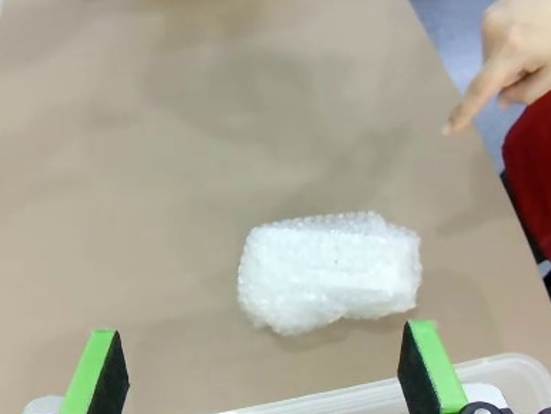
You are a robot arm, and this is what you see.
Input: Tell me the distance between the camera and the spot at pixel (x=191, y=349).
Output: About 45.8 centimetres
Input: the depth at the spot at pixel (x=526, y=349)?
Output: About 44.6 centimetres
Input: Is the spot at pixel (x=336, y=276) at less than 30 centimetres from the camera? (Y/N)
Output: N
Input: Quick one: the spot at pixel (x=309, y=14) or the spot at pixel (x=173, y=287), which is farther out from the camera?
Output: The spot at pixel (x=309, y=14)
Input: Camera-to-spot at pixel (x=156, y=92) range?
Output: About 60.4 centimetres
